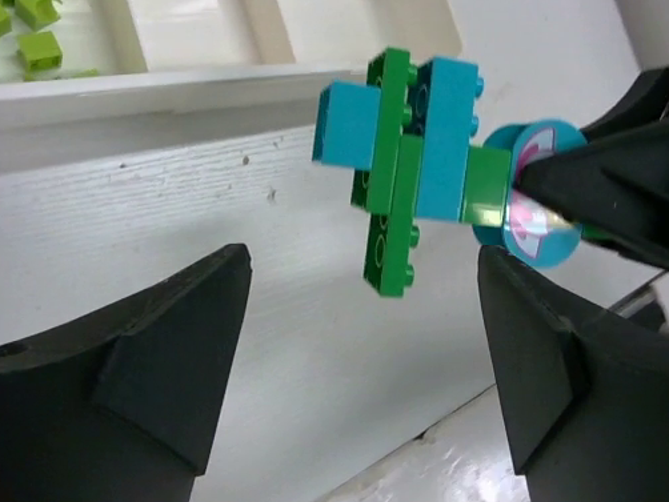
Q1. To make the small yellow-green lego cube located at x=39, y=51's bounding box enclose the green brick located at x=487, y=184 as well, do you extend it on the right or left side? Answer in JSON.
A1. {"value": "right"}

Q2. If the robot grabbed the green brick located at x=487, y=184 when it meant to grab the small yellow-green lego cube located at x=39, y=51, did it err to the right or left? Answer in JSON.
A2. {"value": "right"}

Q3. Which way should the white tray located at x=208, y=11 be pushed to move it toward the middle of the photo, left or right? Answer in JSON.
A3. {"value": "right"}

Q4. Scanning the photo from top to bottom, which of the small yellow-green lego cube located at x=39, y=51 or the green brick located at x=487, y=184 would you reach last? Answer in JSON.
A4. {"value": "the green brick"}

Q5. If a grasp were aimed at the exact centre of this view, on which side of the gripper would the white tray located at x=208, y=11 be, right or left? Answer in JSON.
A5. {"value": "left"}

